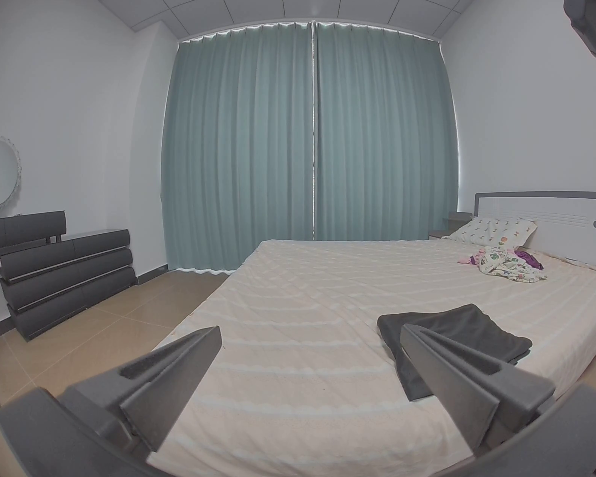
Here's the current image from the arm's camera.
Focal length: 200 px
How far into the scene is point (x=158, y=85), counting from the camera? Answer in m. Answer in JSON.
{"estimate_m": 1.54}
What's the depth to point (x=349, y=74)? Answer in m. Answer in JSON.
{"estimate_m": 1.63}
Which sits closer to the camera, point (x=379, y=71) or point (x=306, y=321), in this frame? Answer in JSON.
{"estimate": "point (x=306, y=321)"}
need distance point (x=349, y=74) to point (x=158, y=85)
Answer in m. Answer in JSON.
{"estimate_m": 2.10}
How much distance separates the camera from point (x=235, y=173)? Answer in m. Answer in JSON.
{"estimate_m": 1.86}
